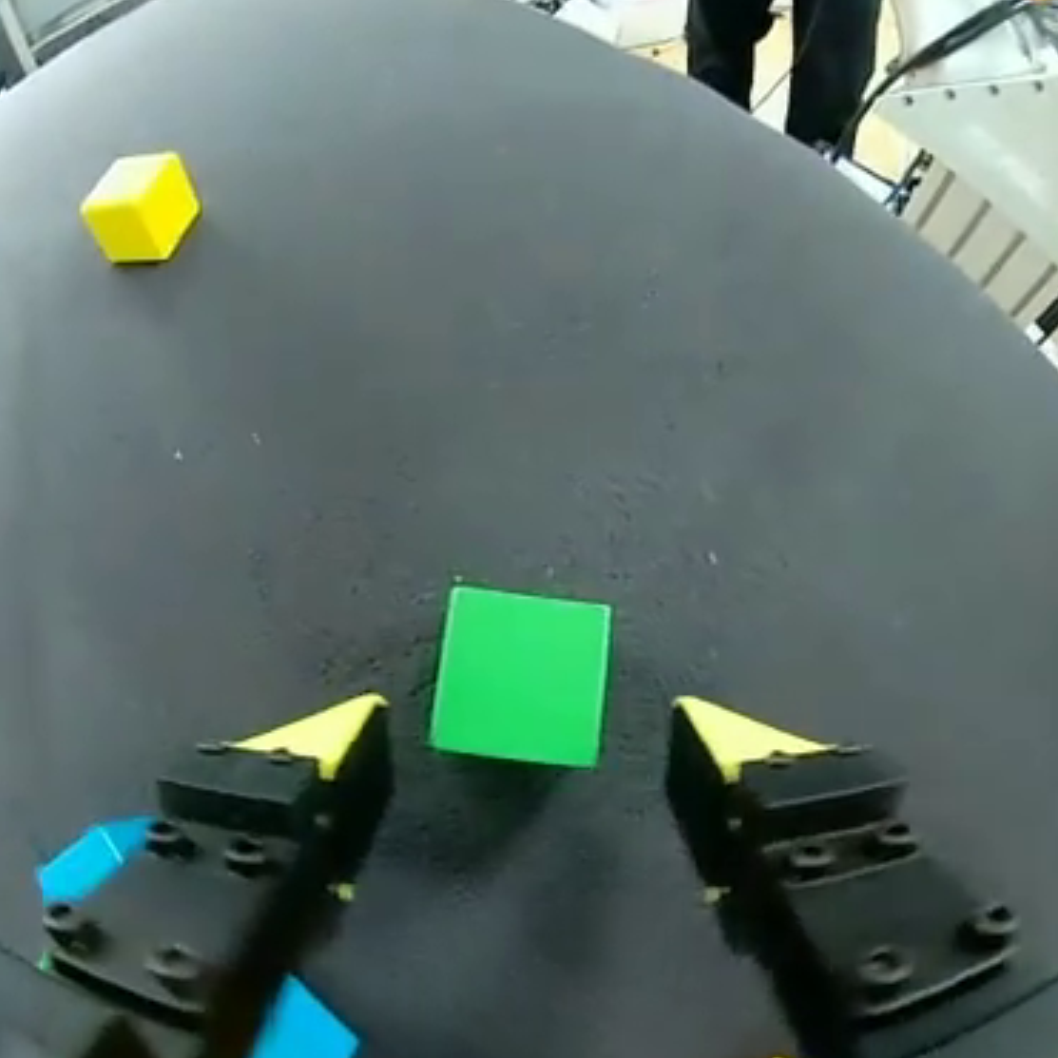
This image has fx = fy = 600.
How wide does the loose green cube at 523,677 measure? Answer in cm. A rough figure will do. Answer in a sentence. The real-world width of the loose green cube at 523,677 is close to 3 centimeters.
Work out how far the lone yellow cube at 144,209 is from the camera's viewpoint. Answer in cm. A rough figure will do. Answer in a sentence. The distance from the camera to the lone yellow cube at 144,209 comes out to 16 centimeters.
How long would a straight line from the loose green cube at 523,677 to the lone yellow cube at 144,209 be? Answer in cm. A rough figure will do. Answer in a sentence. The loose green cube at 523,677 and the lone yellow cube at 144,209 sit about 19 centimeters from each other.
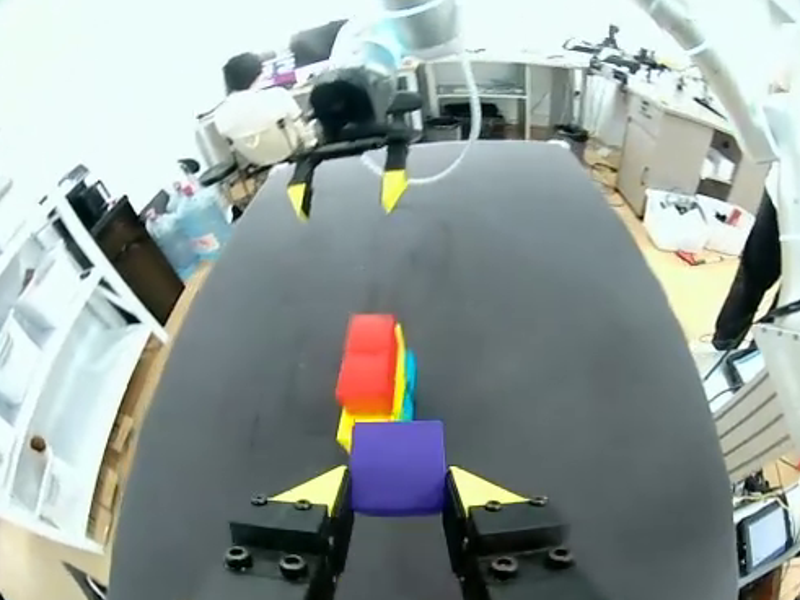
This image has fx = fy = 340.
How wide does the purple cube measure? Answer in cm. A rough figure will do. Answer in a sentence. The real-world width of the purple cube is close to 3 centimeters.
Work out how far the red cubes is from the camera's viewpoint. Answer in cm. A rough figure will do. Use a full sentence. The distance from the camera to the red cubes comes out to 21 centimeters.
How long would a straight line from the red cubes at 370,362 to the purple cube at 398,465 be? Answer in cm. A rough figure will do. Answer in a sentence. The red cubes and the purple cube sit about 11 centimeters from each other.
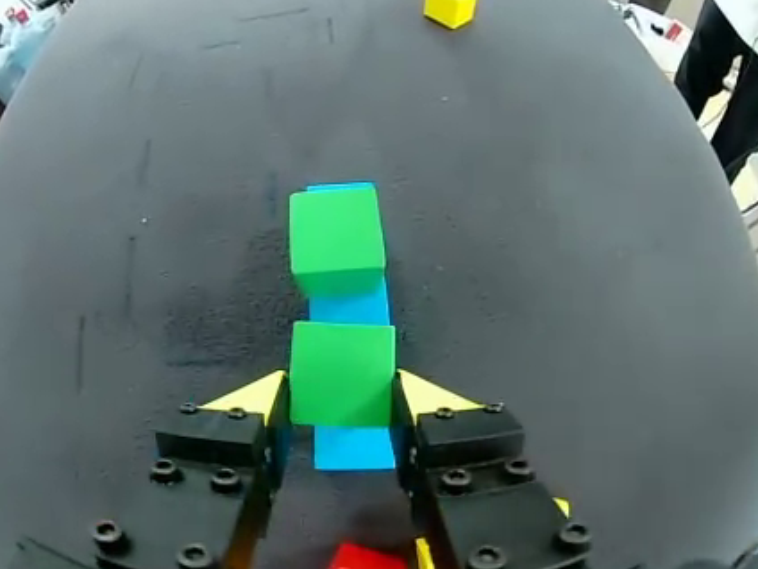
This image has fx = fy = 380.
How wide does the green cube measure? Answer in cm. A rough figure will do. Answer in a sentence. The real-world width of the green cube is close to 3 centimeters.
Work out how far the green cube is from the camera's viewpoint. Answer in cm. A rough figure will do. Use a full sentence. The distance from the camera to the green cube comes out to 11 centimeters.
